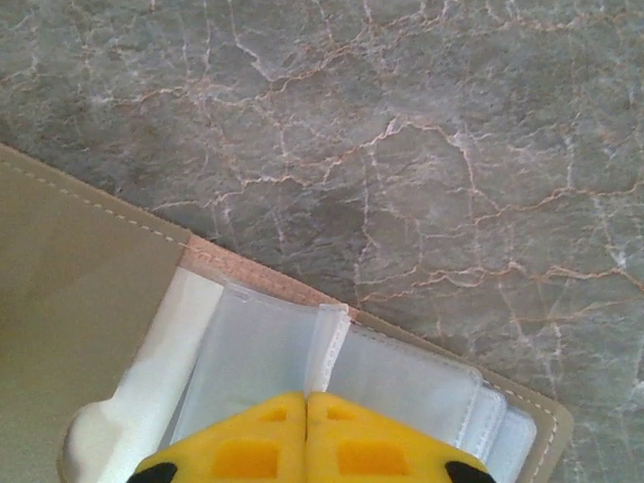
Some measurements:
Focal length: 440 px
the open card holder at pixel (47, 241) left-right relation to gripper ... left
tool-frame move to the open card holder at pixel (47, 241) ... 0.062 m left; 0.029 m up; 0.025 m forward
